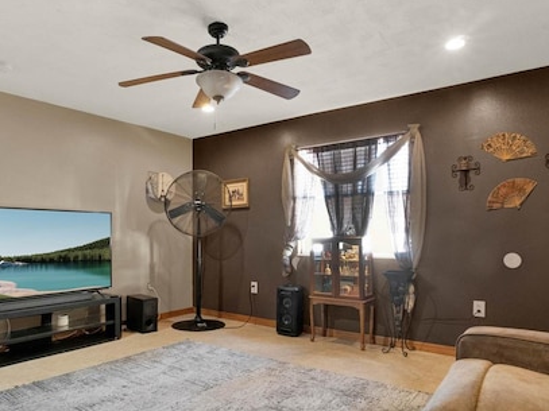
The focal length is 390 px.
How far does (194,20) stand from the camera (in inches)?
100.0

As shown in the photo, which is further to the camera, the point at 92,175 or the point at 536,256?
the point at 92,175

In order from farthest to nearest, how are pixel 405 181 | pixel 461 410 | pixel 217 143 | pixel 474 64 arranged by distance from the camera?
pixel 217 143 > pixel 405 181 > pixel 474 64 > pixel 461 410

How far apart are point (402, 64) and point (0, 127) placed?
363 centimetres

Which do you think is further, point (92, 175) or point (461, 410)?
point (92, 175)

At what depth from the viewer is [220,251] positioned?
17.3 feet

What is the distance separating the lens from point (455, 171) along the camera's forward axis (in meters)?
3.77

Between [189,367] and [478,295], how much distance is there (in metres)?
2.60

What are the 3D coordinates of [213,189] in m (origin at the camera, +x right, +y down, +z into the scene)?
(-0.73, -0.18, 4.61)

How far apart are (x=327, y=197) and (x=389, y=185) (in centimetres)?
66

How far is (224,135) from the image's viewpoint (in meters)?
5.36

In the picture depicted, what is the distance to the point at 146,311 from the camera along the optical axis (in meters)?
4.26

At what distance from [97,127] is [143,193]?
930 mm

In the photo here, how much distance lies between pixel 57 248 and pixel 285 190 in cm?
253

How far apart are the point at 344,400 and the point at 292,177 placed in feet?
8.82

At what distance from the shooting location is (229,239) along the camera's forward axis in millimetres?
5219

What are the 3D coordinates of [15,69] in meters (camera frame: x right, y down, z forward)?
(-2.12, -1.10, 3.16)

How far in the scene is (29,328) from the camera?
3574 millimetres

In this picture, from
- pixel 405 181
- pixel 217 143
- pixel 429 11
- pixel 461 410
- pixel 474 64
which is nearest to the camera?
pixel 461 410

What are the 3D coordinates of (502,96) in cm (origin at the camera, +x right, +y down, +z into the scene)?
(193, -92, 360)

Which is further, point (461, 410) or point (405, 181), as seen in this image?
point (405, 181)

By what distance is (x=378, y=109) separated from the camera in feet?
13.8

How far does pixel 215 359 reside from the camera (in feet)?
11.0
